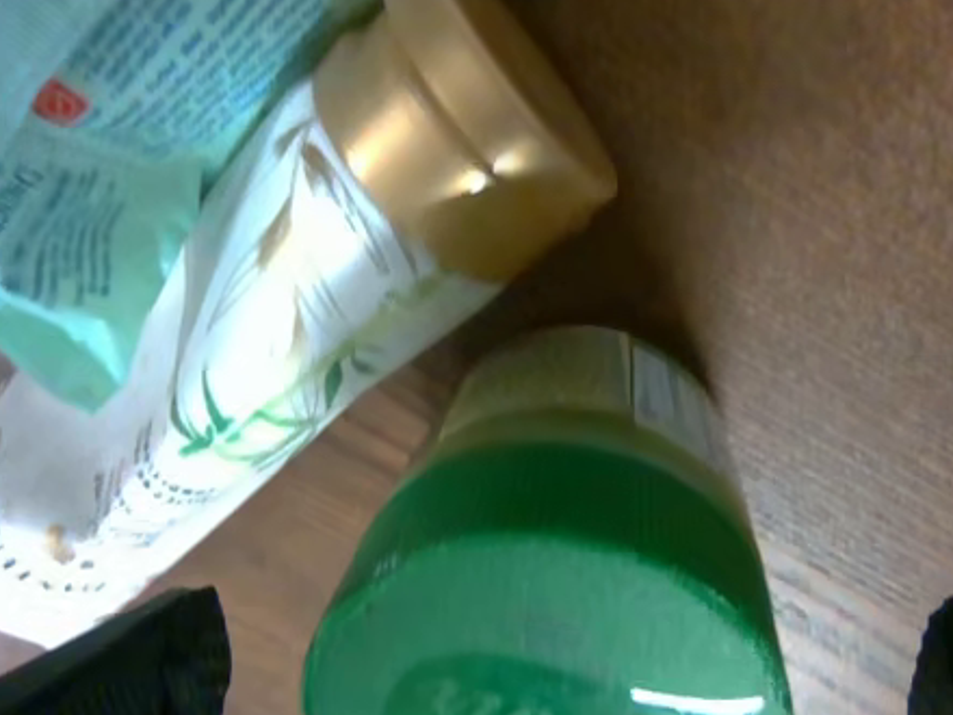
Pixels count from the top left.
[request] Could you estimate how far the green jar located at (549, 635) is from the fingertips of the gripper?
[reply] 7 mm.
